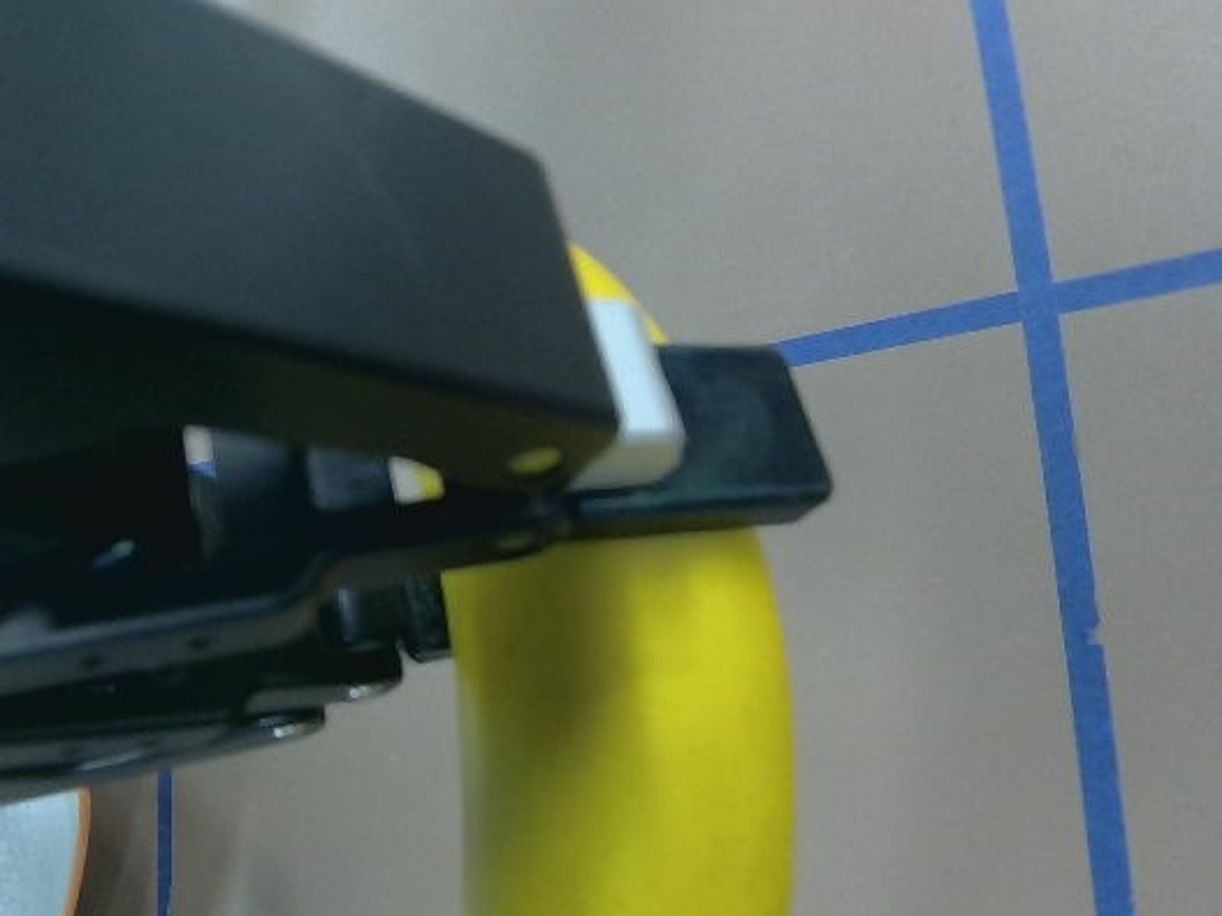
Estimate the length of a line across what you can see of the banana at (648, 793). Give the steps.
Actual size ≈ 4.5 cm
Edge pixels: (465, 798), (792, 790)
Apparent size = √((792 - 465)² + (798 - 790)²) = 327 px
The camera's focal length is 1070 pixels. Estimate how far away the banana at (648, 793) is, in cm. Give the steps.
Depth = focal length · actual size / apparent size = 1070 · 4.5 / 327 = 14.7 cm
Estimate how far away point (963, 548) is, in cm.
33.6
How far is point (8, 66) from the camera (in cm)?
7.7
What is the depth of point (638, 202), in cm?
41.3
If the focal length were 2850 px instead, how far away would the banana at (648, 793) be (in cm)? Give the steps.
Depth = focal length · actual size / apparent size = 2850 · 4.5 / 327 = 39.2 cm
